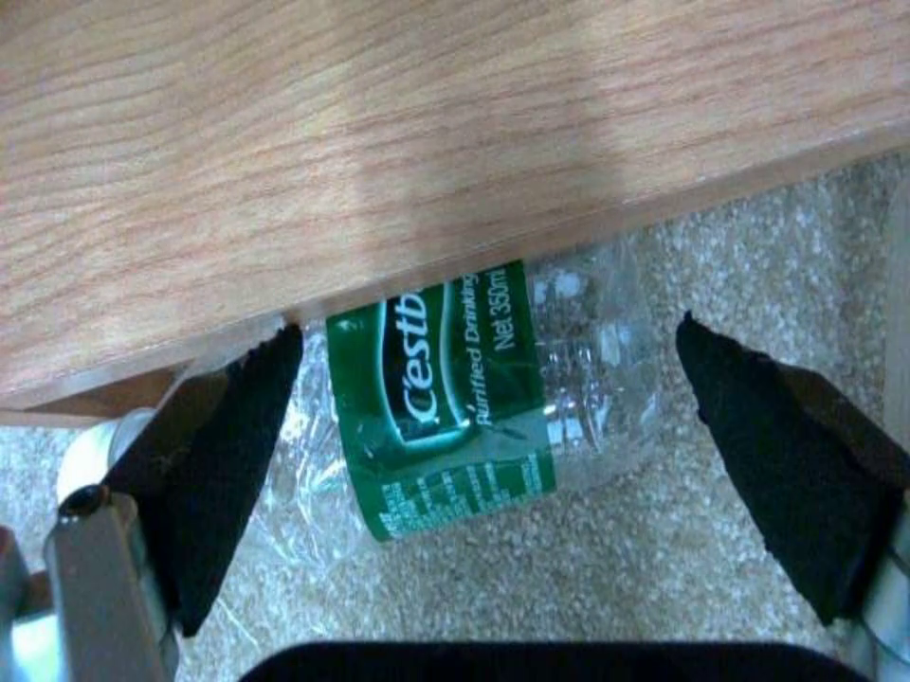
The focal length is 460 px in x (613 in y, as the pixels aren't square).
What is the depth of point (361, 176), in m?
0.11
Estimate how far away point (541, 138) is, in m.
0.11
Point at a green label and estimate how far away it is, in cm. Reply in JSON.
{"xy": [437, 386], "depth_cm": 11.6}
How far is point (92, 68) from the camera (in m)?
0.12
